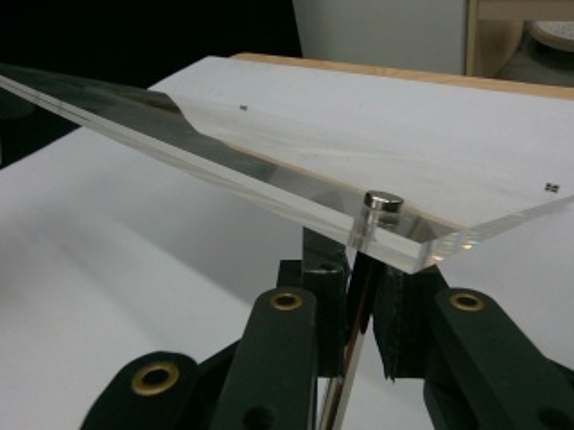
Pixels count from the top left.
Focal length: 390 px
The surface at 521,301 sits 7.7 inches from the camera.
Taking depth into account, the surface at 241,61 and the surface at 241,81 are 3.1 inches apart.
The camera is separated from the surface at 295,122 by 15.6 inches.
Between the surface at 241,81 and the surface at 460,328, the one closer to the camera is the surface at 460,328.
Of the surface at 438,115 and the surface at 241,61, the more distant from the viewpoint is the surface at 241,61.
